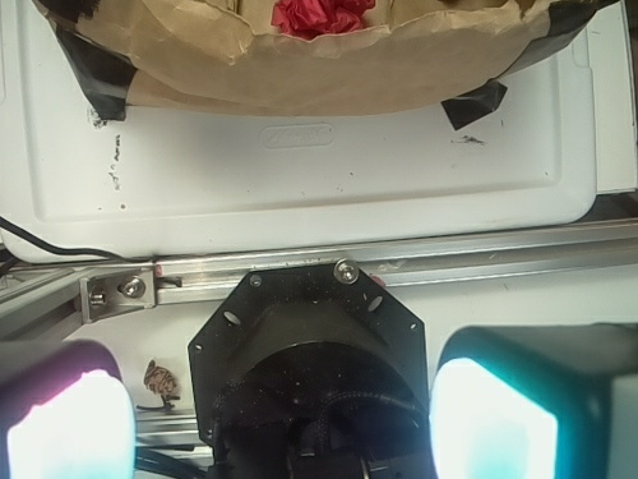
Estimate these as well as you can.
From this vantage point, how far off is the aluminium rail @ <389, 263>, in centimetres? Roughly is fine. 29
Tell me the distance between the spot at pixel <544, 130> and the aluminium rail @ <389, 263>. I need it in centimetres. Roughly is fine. 14
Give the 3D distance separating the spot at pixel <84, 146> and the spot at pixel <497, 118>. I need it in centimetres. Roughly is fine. 29
